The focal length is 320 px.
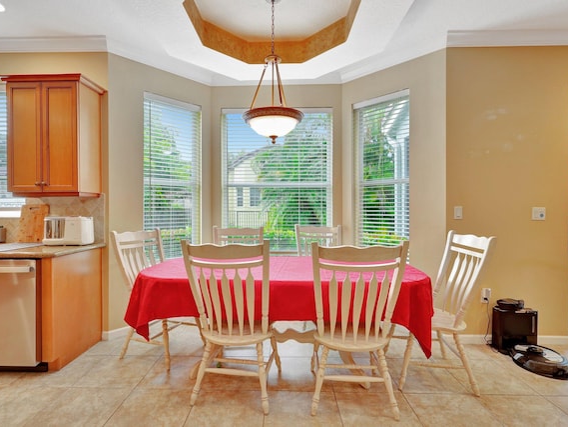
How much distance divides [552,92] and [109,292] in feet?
14.2

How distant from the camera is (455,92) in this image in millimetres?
2864

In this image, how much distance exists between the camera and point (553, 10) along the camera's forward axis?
2.52m

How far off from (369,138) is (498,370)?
7.72 feet

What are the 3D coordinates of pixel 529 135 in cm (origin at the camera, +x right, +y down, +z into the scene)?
(216, -69, 286)

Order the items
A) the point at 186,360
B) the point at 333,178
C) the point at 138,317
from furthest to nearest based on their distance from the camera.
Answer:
the point at 333,178
the point at 186,360
the point at 138,317

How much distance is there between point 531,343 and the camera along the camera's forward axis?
2.75 metres

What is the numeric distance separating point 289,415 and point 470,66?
314 centimetres

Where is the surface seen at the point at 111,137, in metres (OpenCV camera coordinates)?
(-1.60, -0.70, 2.86)

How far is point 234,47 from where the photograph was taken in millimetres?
2908

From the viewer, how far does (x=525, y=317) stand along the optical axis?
107 inches

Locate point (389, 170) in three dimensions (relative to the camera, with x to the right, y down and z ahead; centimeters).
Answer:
(110, -45, 334)

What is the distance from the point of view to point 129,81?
2976 millimetres

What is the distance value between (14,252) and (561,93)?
4.59 meters

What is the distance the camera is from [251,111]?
2.24m

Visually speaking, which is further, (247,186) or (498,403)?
(247,186)

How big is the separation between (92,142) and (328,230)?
2302mm

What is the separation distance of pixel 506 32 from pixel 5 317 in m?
4.58

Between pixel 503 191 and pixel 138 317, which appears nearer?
pixel 138 317

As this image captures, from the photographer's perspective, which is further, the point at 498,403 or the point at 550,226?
the point at 550,226

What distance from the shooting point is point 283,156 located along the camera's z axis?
368cm

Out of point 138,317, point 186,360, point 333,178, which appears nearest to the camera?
point 138,317

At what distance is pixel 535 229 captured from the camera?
2.86 meters
